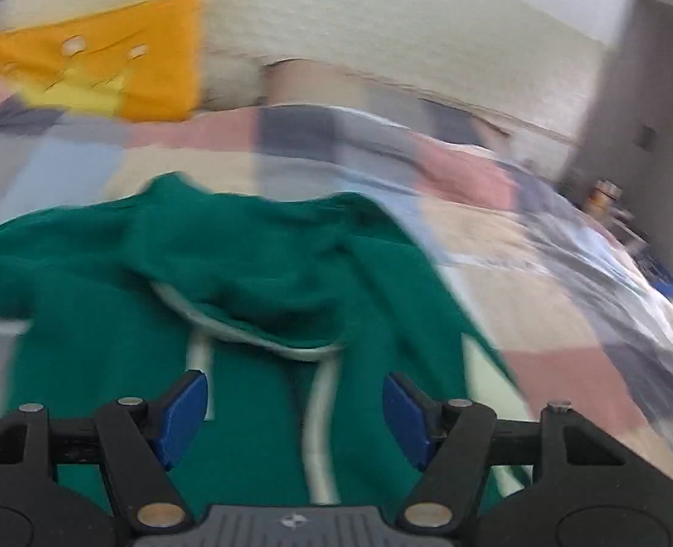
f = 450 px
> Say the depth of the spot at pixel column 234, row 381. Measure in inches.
about 16.2 inches
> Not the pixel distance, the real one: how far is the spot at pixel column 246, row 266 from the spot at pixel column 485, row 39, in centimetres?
about 103.9 centimetres
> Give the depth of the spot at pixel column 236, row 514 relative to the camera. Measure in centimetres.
about 6.0 centimetres
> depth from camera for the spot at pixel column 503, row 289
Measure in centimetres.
about 74.3 centimetres
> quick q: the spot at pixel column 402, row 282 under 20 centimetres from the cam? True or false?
false
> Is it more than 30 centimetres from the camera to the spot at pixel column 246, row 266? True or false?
true
